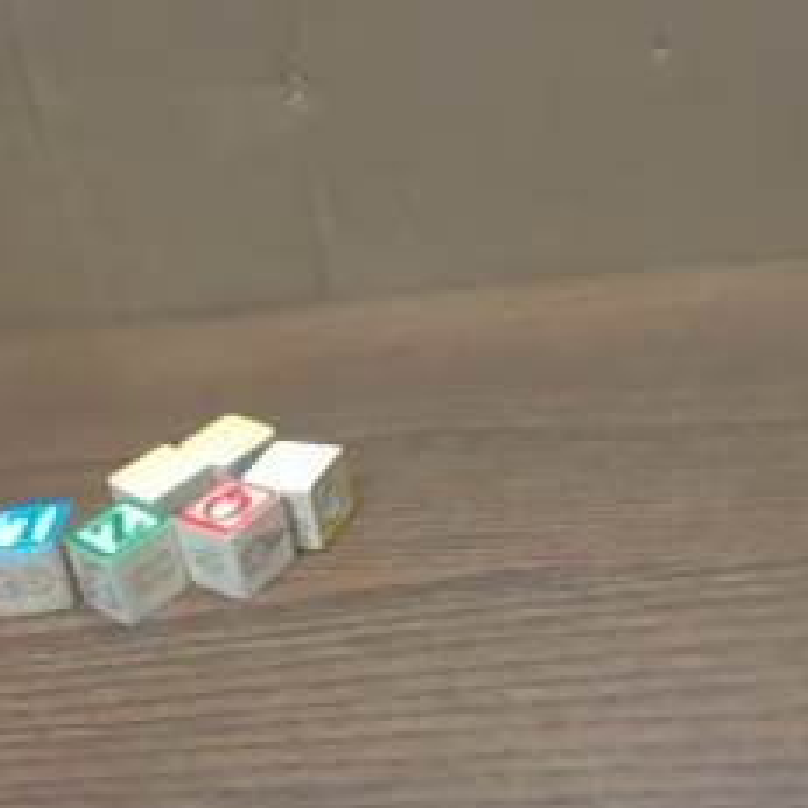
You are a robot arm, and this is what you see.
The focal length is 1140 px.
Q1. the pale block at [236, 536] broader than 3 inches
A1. no

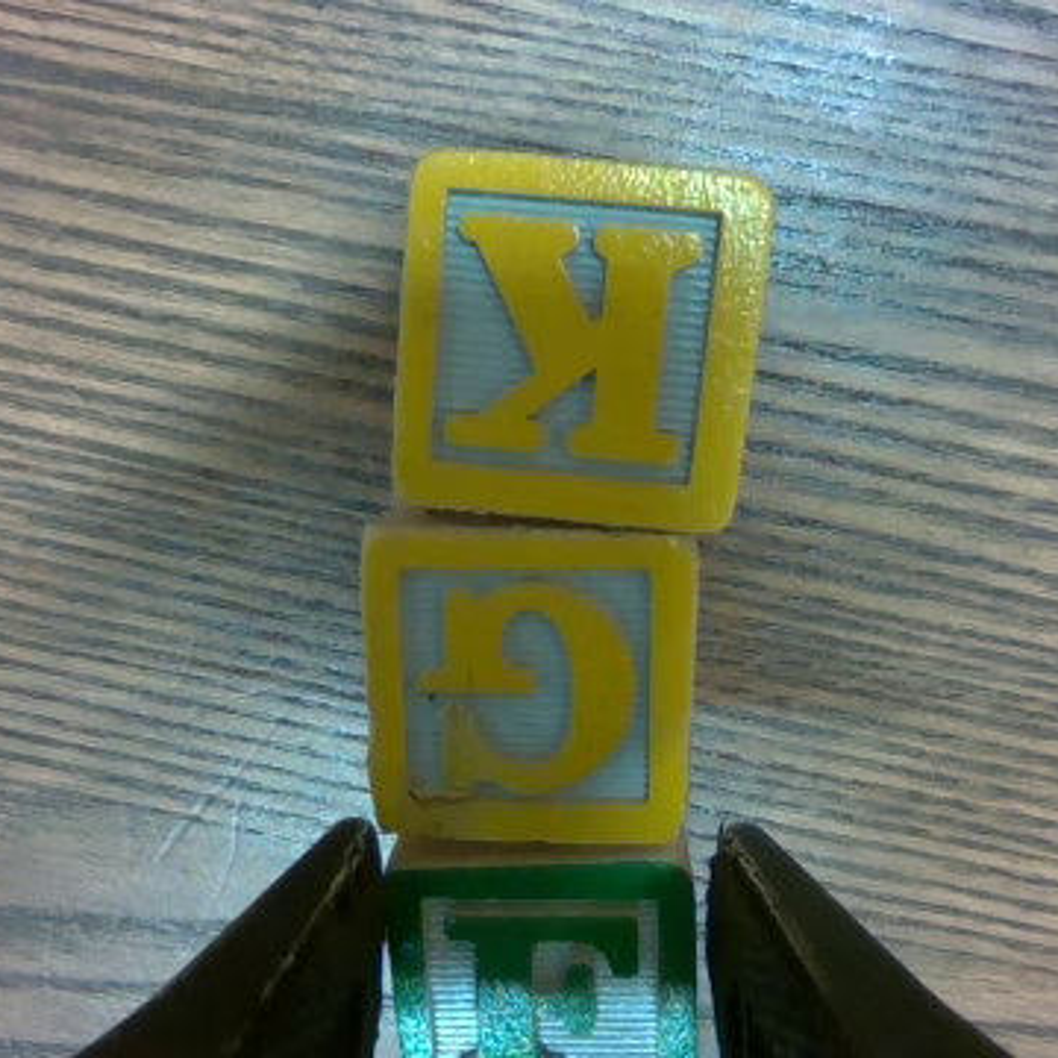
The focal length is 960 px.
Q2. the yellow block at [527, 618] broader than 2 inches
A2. no

